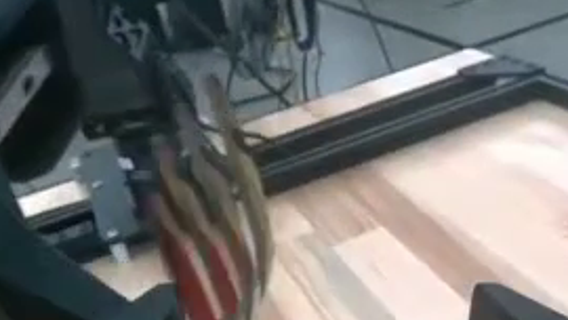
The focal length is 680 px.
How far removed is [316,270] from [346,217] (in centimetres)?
6.9

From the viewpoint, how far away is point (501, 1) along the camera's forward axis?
12.521 feet

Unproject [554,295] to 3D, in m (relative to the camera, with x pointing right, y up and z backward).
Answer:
(0.161, -0.081, -0.408)

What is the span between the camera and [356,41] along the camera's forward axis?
3.772m

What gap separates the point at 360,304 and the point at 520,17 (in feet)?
11.088

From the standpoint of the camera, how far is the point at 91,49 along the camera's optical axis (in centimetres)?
40.7

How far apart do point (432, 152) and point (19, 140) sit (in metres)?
0.451

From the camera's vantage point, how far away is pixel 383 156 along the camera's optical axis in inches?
24.38

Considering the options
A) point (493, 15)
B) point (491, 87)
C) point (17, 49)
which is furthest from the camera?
point (493, 15)

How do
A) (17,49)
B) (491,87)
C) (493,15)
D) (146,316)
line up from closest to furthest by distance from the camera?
(146,316), (17,49), (491,87), (493,15)

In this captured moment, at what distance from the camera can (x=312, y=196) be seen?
58.2 cm

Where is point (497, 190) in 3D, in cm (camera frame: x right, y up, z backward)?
(16.4, -2.4, -52.8)

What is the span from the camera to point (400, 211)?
1.747ft

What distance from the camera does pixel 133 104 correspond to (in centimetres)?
39.9

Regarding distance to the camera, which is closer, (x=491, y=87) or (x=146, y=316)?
(x=146, y=316)

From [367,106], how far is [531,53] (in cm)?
264.8

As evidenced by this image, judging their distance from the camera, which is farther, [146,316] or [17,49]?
[17,49]

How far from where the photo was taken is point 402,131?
2.064ft

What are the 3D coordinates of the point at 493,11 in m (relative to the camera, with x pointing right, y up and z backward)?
(1.104, 0.780, -3.674)

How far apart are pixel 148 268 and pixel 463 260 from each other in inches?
9.34

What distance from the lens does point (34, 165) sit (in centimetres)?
21.2
